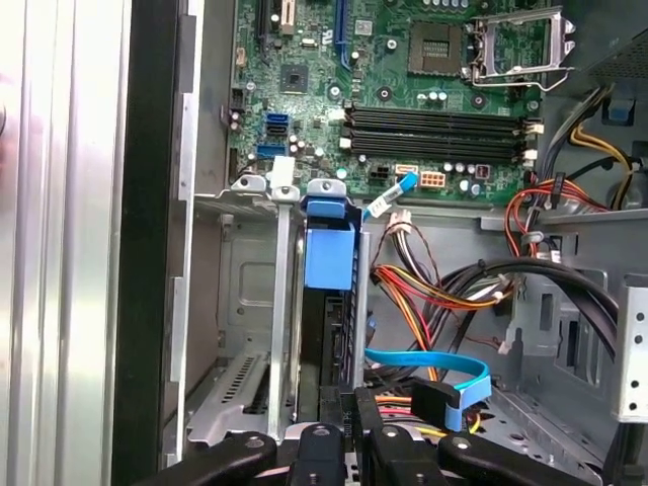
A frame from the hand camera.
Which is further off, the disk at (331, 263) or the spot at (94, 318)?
spot at (94, 318)
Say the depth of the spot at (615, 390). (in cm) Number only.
17.9
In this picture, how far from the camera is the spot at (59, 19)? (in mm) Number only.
325
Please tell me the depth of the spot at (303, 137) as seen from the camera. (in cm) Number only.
31.4
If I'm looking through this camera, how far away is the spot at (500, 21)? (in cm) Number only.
30.9
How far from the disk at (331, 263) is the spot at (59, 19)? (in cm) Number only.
32.9
